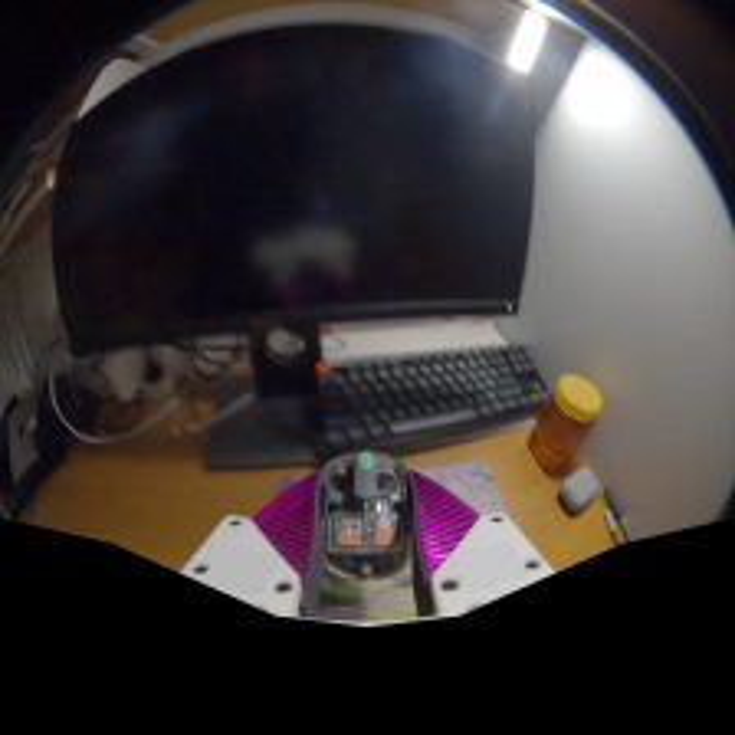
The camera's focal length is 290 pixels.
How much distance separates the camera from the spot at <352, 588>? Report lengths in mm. 215 millimeters
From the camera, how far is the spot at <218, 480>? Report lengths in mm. 307 millimeters
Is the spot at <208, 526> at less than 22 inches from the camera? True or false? True
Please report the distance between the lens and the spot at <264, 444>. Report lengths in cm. 34.9 centimeters
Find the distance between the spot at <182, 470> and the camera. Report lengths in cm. 30.8 centimeters
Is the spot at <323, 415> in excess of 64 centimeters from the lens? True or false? False
